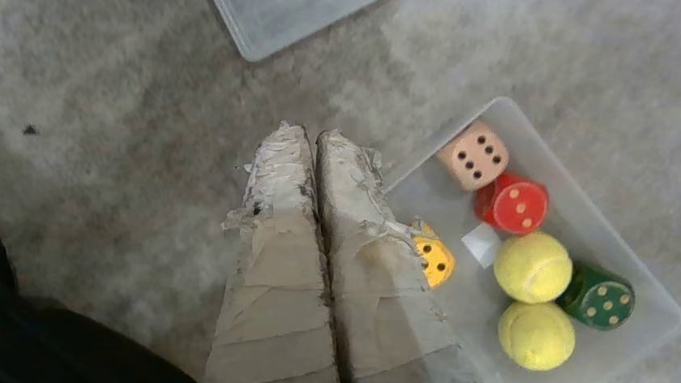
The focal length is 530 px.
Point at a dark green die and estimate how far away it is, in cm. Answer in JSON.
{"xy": [598, 296], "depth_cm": 46.3}
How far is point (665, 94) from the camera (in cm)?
47.9
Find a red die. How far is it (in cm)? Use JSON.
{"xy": [513, 204], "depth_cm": 45.2}
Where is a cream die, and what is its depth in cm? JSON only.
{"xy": [473, 155], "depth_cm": 44.6}
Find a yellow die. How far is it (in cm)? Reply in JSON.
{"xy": [436, 260], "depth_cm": 46.4}
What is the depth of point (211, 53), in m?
0.49
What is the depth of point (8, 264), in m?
0.53
